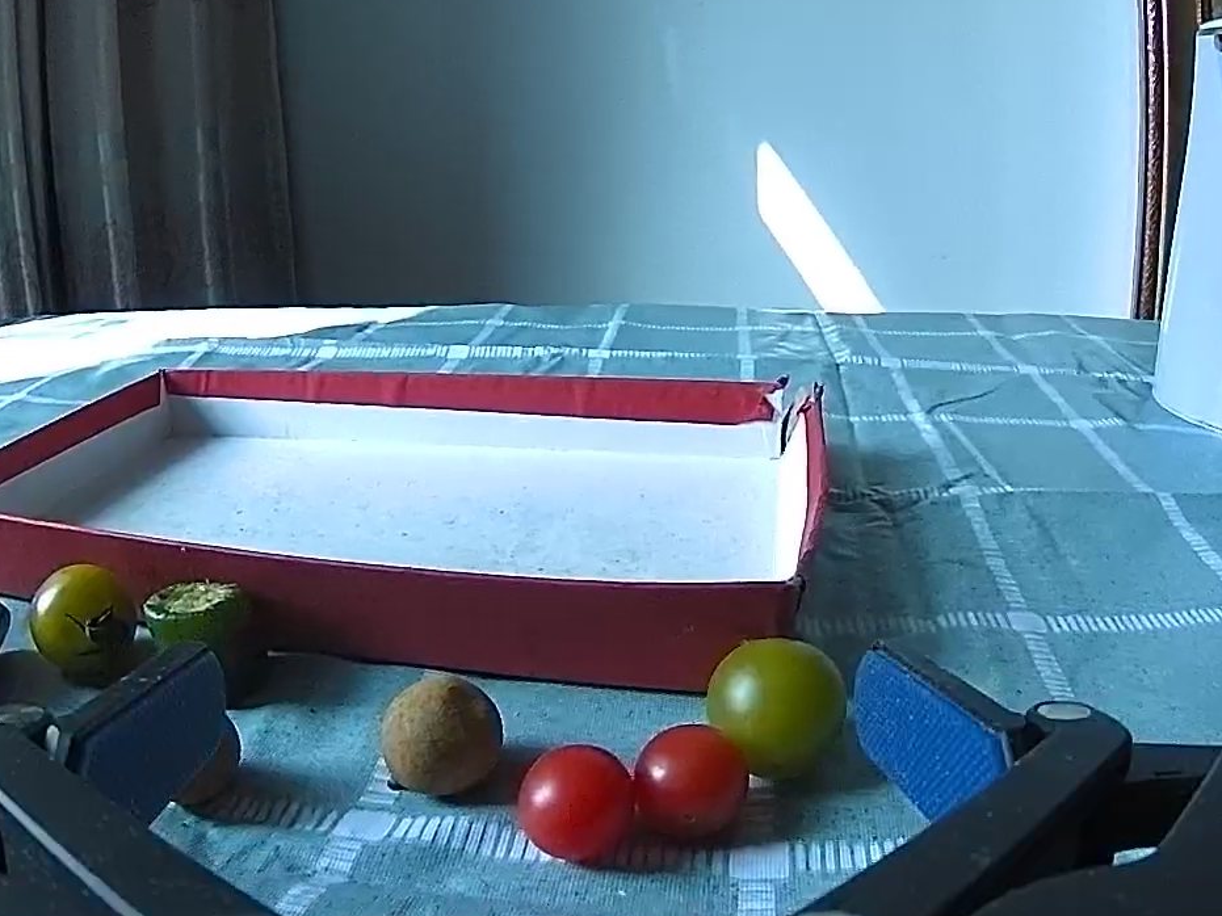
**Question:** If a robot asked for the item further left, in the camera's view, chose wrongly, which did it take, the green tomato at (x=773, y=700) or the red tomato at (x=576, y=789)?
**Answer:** The green tomato

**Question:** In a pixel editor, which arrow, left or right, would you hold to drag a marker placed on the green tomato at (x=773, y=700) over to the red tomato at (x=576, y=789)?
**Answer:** Left

